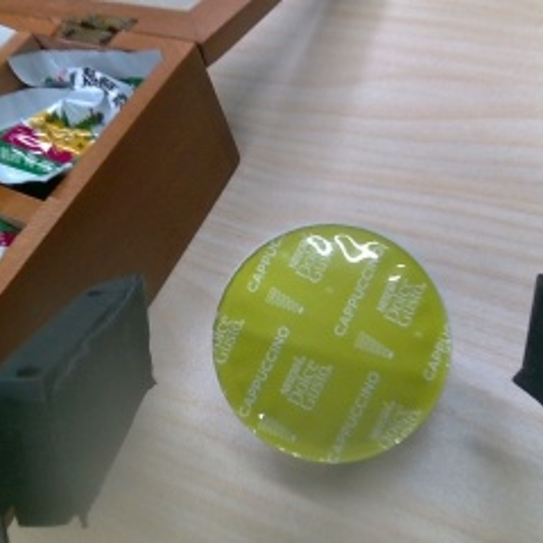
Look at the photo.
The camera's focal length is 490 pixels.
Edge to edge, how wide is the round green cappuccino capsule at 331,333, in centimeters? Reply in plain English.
To grasp the round green cappuccino capsule at 331,333, the gripper must open about 5.2 cm.
